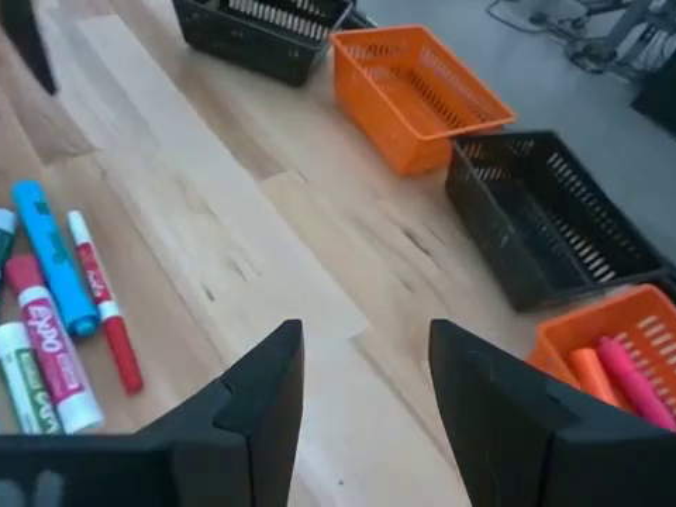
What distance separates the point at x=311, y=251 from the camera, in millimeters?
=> 340
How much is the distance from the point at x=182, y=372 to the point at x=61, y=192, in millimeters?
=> 166
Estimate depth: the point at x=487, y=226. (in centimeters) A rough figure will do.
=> 35
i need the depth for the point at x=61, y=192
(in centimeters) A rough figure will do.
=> 32
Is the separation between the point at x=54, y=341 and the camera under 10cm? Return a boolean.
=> False
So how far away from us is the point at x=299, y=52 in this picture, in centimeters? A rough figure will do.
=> 42
